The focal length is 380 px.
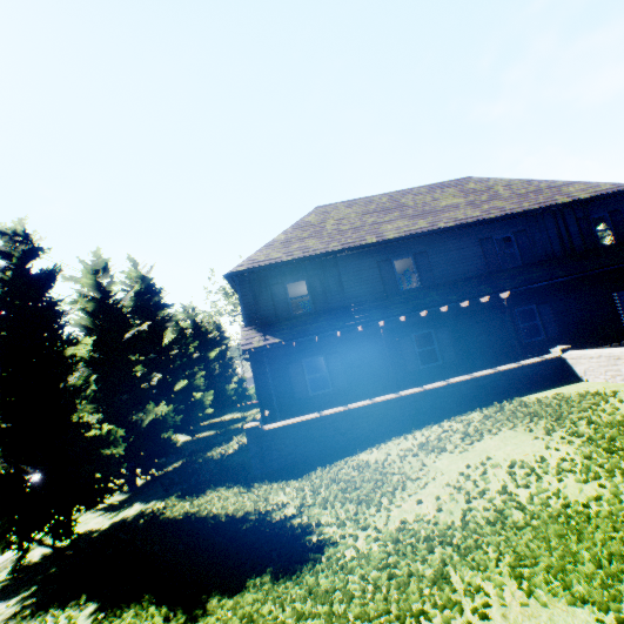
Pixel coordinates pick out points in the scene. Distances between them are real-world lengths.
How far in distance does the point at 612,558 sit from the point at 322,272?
46.6 feet

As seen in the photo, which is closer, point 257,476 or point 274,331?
point 257,476

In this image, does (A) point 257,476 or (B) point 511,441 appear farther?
(A) point 257,476

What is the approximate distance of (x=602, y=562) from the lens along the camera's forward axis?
364 centimetres

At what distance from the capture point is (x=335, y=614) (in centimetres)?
427

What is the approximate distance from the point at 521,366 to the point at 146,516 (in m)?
12.5

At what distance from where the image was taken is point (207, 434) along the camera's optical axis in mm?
24235

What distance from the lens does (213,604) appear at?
217 inches

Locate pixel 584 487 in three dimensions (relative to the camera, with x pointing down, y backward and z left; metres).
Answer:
(2.43, -5.16, -3.79)

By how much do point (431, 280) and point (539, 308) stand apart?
17.0 feet

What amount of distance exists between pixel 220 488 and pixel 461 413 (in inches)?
298

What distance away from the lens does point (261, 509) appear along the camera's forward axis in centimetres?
883

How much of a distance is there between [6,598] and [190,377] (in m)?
18.7

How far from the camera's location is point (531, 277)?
16387 mm

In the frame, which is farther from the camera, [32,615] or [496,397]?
[496,397]

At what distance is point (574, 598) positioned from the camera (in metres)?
3.32

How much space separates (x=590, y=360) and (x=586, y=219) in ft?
35.3

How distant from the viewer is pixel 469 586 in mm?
3971

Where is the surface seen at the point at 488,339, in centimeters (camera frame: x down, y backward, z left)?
(122, -1688, -797)

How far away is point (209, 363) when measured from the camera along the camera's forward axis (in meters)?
35.2

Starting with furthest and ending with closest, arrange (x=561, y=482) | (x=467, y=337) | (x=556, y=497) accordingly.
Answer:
1. (x=467, y=337)
2. (x=561, y=482)
3. (x=556, y=497)

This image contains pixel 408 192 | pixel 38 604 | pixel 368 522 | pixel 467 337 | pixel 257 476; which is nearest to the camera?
pixel 368 522

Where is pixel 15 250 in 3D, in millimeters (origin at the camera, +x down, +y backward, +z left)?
(-2000, -12437, 9675)
